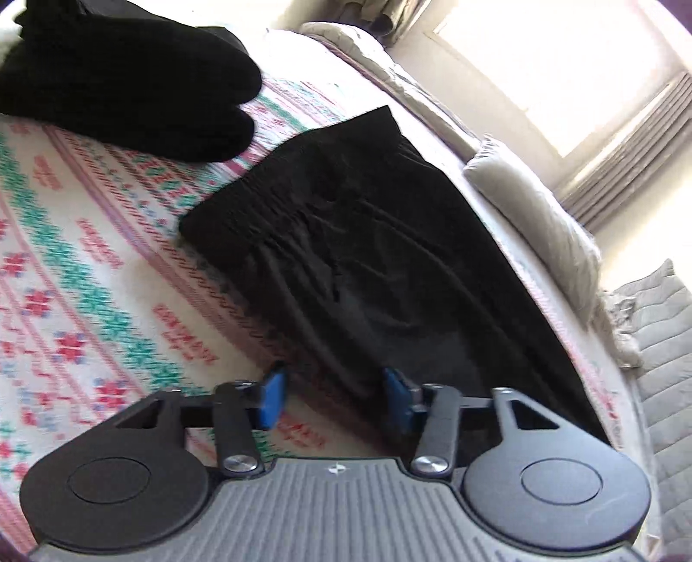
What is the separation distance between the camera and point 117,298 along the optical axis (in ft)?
0.443

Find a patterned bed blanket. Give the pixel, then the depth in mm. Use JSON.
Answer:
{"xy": [87, 276], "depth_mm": 128}

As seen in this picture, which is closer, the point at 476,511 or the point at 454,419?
the point at 476,511

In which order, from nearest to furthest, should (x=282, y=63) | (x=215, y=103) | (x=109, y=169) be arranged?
1. (x=109, y=169)
2. (x=215, y=103)
3. (x=282, y=63)

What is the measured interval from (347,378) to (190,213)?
125mm

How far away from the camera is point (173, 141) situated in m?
0.198

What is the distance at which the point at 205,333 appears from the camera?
157 mm

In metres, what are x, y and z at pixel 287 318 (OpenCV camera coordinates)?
(-0.027, 0.011, 0.164)

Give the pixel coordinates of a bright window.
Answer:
(583, 65)

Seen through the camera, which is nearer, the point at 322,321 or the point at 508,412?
the point at 508,412

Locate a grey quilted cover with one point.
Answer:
(661, 368)

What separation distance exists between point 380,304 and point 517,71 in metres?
2.598

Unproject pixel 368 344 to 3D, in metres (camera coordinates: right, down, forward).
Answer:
(0.016, 0.026, 0.174)

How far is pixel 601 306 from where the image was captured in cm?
102.8

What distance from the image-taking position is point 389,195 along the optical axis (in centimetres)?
31.0

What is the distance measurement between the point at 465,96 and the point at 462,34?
1.786 ft

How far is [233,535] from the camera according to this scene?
1.57 inches

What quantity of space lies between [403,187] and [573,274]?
0.831 m

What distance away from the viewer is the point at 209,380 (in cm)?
14.6

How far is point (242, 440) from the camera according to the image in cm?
7.0
